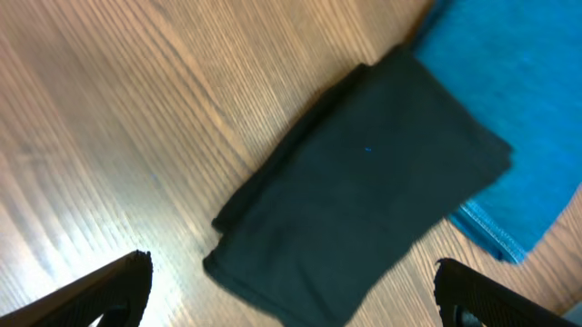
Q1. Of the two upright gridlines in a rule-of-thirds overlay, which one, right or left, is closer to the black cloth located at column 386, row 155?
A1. right

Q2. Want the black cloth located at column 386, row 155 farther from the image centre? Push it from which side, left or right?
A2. left

